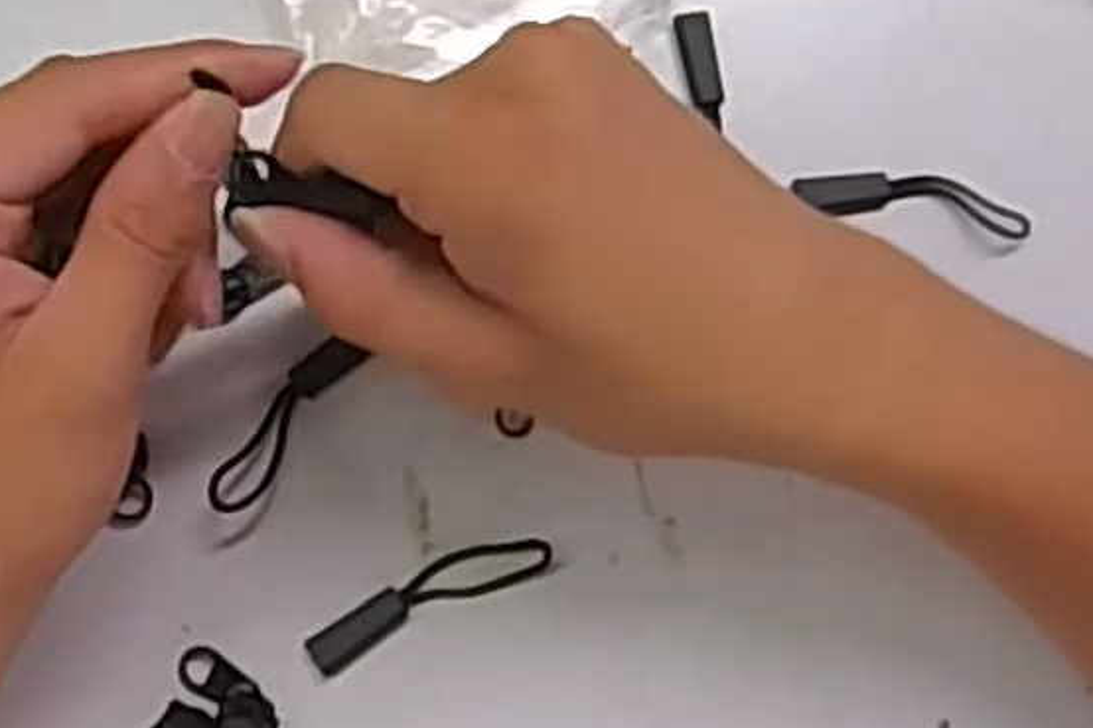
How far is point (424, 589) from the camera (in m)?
0.335
